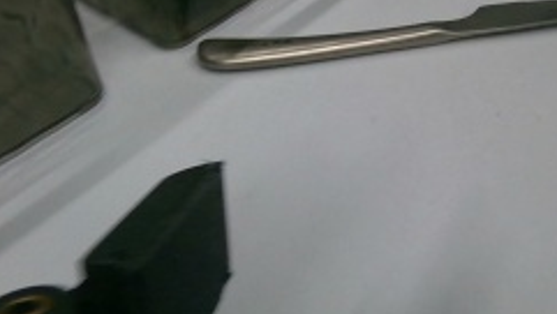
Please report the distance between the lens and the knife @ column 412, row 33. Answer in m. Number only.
0.224

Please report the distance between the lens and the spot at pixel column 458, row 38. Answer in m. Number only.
0.228

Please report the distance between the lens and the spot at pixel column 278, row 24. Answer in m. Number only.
0.239

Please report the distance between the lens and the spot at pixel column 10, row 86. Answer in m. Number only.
0.174

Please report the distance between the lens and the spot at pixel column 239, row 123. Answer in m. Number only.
0.198

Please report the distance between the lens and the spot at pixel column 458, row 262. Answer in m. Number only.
0.155

